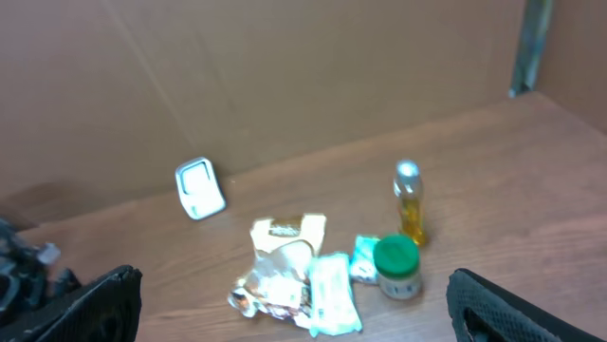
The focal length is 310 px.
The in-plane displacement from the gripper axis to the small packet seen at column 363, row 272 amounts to 0.100m right and 0.287m down.
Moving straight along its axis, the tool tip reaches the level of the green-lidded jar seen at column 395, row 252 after 0.287m.
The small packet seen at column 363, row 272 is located 0.437m from the end effector's fingertips.
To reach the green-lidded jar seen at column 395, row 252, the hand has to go right.
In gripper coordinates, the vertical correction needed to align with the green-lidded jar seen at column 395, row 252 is 0.224m down.
